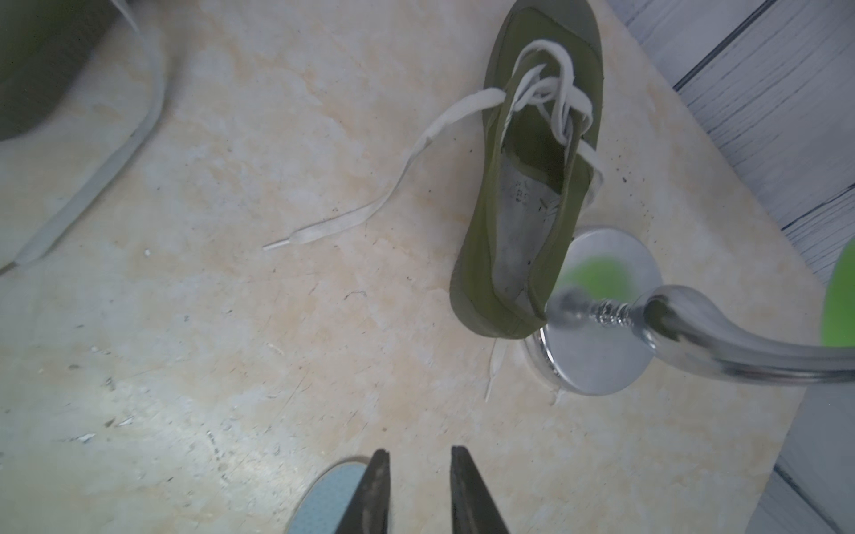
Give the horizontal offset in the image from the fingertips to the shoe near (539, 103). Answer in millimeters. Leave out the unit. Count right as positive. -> 70
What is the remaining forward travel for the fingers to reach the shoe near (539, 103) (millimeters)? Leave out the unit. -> 150
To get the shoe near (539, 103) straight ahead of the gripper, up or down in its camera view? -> up
